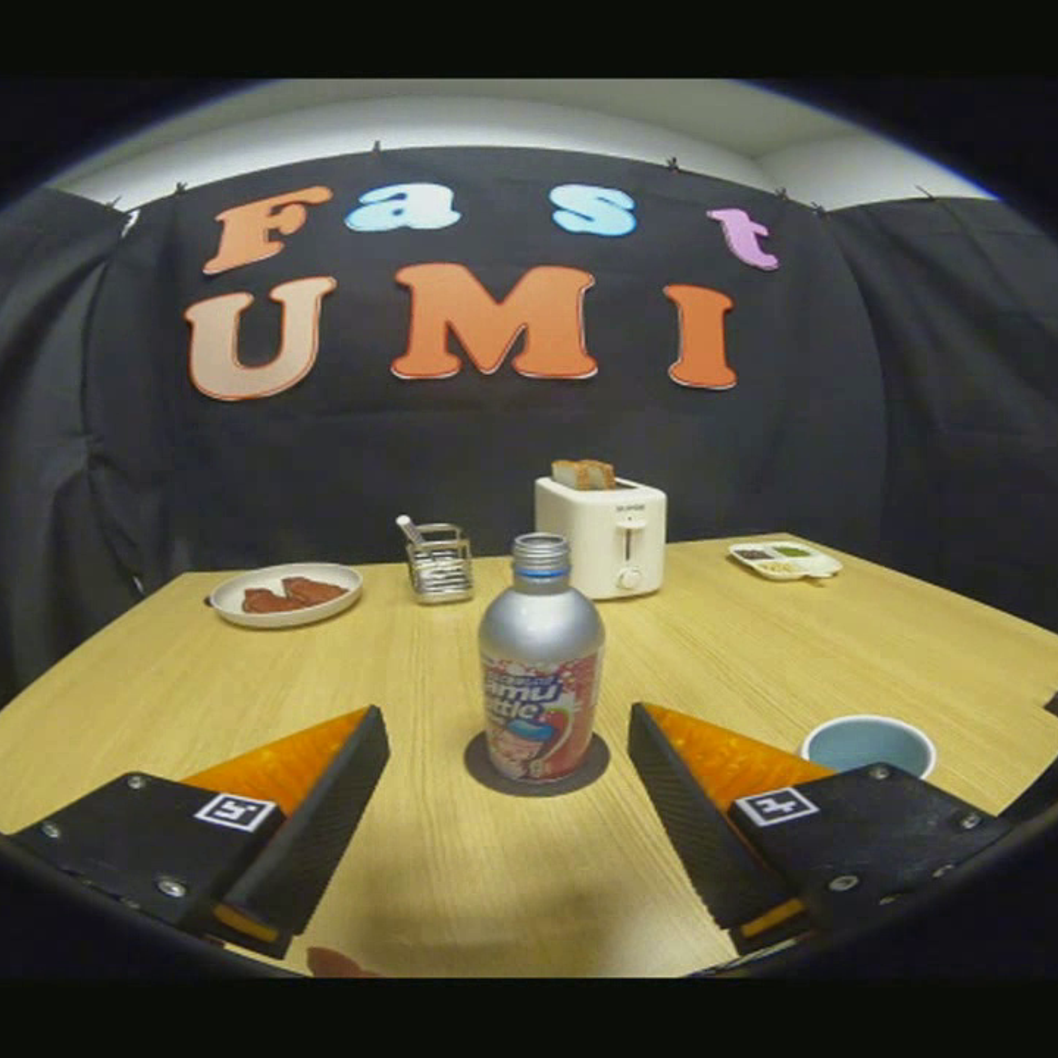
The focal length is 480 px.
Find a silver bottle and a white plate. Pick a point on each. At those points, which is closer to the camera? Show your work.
Silver bottle: at (542, 626), depth: about 21.8 cm
White plate: at (268, 578), depth: about 60.6 cm
Compare the depths: 21.8 < 60.6
Answer: silver bottle
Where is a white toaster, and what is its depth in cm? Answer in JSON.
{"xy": [607, 519], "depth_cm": 51.4}
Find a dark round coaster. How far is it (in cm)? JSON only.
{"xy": [476, 761], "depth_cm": 28.5}
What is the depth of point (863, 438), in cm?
77.2
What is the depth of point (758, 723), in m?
0.294
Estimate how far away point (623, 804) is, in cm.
23.8
